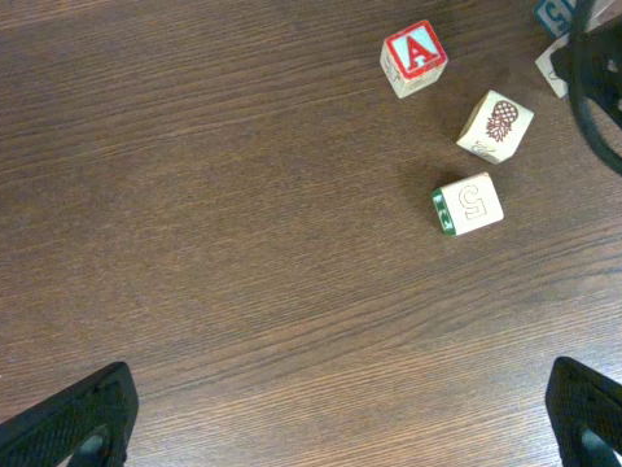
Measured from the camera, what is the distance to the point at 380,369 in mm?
274

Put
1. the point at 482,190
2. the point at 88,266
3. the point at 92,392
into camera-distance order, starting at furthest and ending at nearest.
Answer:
the point at 88,266 > the point at 482,190 > the point at 92,392

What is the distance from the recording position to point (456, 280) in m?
0.273

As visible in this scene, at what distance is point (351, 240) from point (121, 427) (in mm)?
203

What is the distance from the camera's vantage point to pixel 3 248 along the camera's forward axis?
0.298 m

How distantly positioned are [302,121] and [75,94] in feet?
0.516

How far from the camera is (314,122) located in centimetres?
28.7

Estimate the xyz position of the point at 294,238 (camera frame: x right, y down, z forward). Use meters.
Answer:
(-0.010, 0.003, 0.283)

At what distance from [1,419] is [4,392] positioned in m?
0.018

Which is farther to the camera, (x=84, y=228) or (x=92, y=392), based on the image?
(x=84, y=228)

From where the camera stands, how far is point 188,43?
0.297m

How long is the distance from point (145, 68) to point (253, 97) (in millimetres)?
78

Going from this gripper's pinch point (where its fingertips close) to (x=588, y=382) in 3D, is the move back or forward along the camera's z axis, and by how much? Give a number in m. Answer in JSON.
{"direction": "back", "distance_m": 0.017}

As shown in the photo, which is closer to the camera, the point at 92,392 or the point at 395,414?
the point at 92,392

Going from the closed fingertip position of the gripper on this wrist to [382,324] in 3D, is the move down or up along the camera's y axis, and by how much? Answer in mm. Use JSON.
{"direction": "down", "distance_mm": 26}

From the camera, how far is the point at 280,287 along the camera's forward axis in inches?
11.10

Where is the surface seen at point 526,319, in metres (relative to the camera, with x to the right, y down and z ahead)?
(0.143, 0.057, 0.268)

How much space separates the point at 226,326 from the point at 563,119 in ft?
0.878

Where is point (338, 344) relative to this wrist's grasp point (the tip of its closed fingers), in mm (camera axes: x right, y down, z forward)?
(12, 39, 182)

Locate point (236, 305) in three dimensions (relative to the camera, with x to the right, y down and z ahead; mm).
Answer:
(-49, 48, 284)

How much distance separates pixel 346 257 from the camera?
28.0cm

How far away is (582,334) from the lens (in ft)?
0.867

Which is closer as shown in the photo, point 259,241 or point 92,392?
point 92,392

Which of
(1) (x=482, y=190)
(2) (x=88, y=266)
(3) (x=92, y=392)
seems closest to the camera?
(3) (x=92, y=392)

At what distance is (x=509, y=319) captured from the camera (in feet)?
0.882

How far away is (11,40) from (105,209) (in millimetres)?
137

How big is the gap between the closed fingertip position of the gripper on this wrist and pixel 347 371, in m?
0.190
